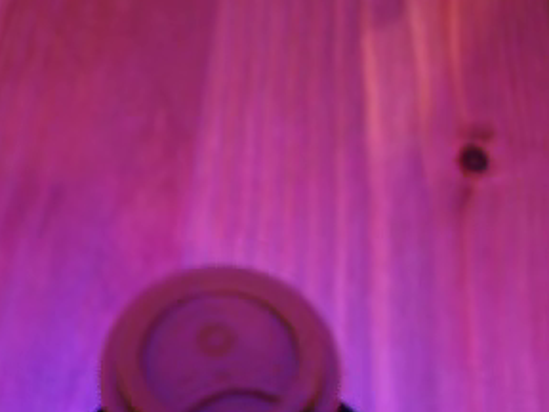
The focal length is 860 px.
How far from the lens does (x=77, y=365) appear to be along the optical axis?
0.440 feet

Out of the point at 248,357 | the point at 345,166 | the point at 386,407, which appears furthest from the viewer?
the point at 345,166

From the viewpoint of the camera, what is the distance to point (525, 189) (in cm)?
16.4

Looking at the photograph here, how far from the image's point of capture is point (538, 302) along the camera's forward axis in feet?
0.50

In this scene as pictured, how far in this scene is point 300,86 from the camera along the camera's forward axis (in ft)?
0.55

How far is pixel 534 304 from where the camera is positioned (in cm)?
15.2

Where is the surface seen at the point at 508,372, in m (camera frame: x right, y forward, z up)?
(0.038, 0.145, -0.027)

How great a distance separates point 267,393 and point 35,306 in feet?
0.18

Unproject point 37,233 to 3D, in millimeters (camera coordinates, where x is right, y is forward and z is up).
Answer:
(-41, 144, -5)

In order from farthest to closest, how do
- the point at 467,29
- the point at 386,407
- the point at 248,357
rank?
the point at 467,29 → the point at 386,407 → the point at 248,357

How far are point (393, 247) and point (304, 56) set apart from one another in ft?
0.14

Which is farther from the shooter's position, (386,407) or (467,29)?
(467,29)

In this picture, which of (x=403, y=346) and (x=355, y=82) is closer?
(x=403, y=346)

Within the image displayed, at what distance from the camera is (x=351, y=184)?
0.16 meters

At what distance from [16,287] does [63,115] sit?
3.6 centimetres

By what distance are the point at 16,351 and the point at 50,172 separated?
34mm

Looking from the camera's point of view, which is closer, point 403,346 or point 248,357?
point 248,357

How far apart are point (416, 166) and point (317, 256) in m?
0.03

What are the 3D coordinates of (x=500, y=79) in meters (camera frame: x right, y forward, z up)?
(0.044, 0.176, 0.025)

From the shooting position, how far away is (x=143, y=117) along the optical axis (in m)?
0.16

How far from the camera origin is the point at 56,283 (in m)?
0.14

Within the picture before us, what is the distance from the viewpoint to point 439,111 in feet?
0.56

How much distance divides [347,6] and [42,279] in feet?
0.28
